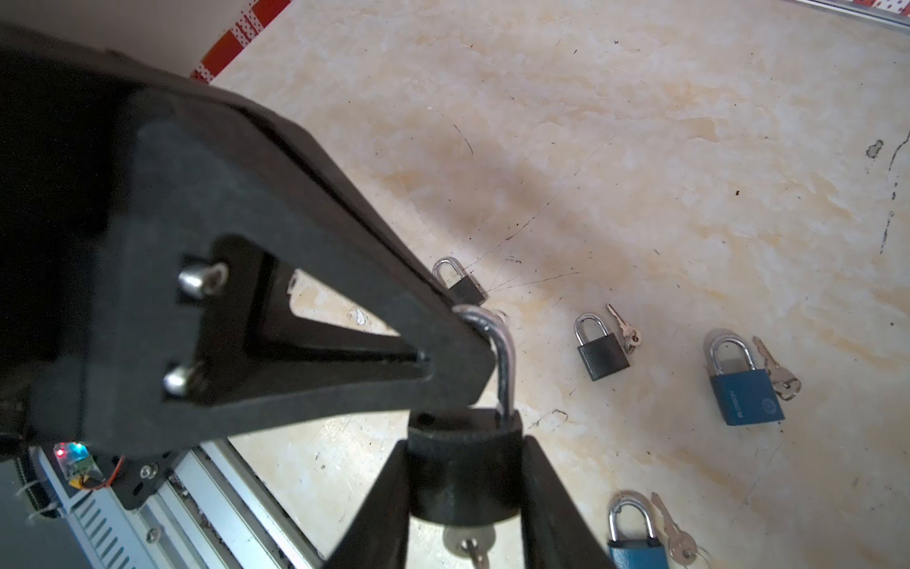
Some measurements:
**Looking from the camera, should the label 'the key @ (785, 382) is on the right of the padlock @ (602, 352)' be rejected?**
no

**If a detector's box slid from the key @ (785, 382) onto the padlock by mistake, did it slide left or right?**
left

